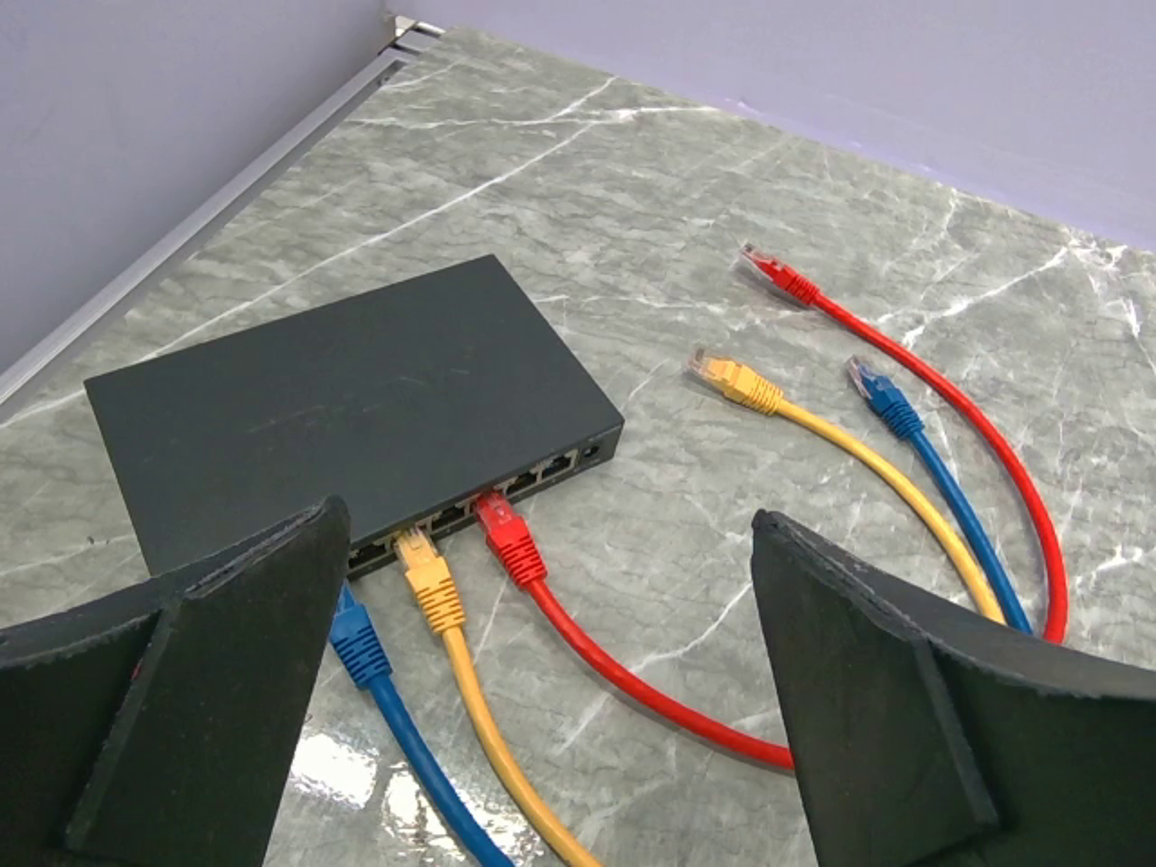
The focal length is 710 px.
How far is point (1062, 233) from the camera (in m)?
0.424
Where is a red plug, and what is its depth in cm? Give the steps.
Position in the image: (508, 533)
Edge pixels: (488, 493), (528, 581)
Apparent size = sqrt((528 - 488)^2 + (581 - 493)^2) = 97 px
True size: about 3.3 cm
Distance = focal length * true size / apparent size = 710 * 3.3 / 97 = 24.2 cm
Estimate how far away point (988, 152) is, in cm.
41.9
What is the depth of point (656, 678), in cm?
23.1
